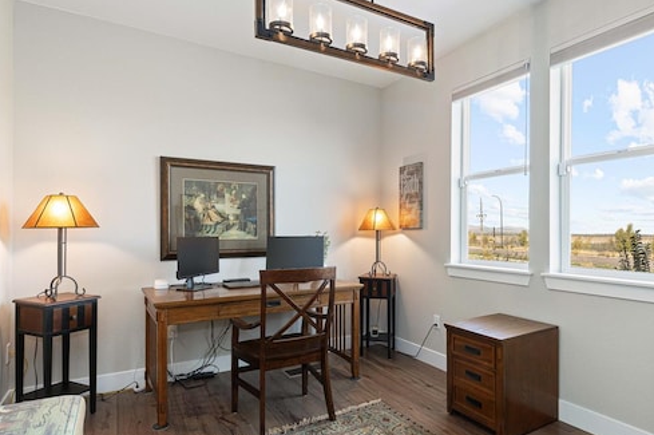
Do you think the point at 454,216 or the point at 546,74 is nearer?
the point at 546,74

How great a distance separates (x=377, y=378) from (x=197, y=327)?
5.35 ft

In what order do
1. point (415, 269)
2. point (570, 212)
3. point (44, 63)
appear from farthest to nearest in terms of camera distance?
point (415, 269) > point (44, 63) > point (570, 212)

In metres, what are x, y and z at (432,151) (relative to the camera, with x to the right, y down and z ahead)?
(1.03, -0.63, 3.84)

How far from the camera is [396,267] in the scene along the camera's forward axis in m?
4.27

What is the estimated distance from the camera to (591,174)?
2.54 metres

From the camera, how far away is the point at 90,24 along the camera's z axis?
11.0 ft

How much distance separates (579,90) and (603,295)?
1369mm

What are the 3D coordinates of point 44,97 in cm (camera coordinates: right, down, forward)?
(-206, -88, 319)

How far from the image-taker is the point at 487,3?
287cm

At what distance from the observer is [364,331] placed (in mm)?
4319

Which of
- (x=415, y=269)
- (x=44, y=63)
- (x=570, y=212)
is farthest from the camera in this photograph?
(x=415, y=269)

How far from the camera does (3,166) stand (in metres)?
2.87

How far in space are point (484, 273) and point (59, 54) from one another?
3675 mm

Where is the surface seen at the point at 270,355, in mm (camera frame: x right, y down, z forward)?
(-347, 874, 2543)

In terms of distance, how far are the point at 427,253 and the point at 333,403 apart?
5.50 ft

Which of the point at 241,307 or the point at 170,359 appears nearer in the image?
the point at 241,307

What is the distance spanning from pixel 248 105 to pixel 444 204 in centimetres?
206

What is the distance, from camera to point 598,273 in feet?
8.13

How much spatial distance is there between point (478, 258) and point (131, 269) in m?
2.91

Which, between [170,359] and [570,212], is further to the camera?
[170,359]

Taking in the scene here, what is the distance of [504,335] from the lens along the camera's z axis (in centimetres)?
240

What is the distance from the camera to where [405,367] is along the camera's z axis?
362 cm
